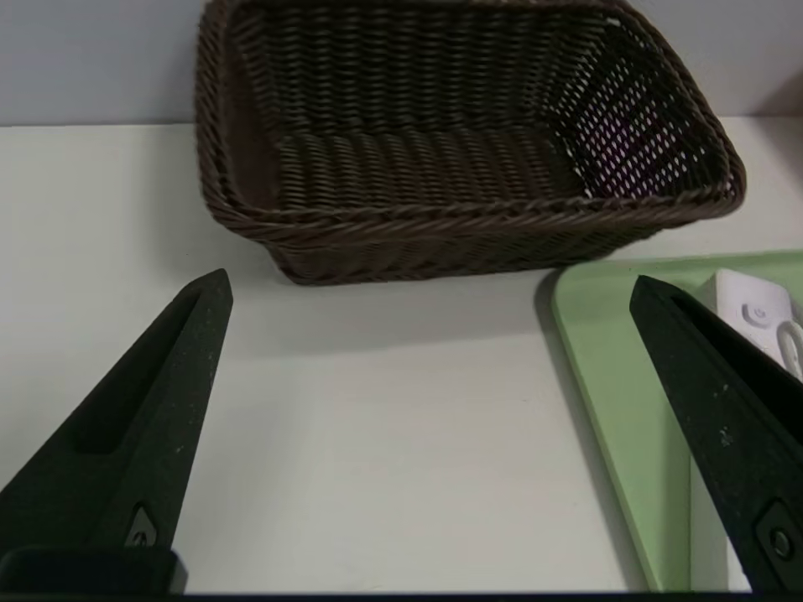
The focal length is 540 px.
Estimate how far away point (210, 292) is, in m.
0.112
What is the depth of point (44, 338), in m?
0.318
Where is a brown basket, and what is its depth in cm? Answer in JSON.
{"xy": [454, 151], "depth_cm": 41.9}
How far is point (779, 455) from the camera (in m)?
0.076
